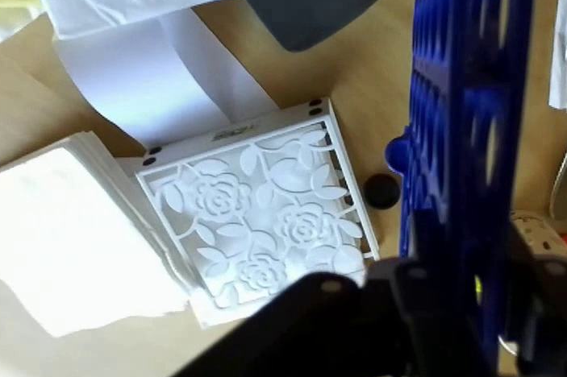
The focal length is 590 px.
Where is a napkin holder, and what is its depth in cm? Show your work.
Location: (260, 210)
Edge pixels: (173, 241), (353, 182)
Size in the image = sqrt((353 - 173)**2 + (241 - 182)**2) = 189 px
Physical size ~ 15.7 cm
Depth = focal length * physical size / size in the image = 590 * 15.7 / 189 = 49.0 cm
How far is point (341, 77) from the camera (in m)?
0.471
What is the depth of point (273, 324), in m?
0.107
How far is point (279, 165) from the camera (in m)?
0.468
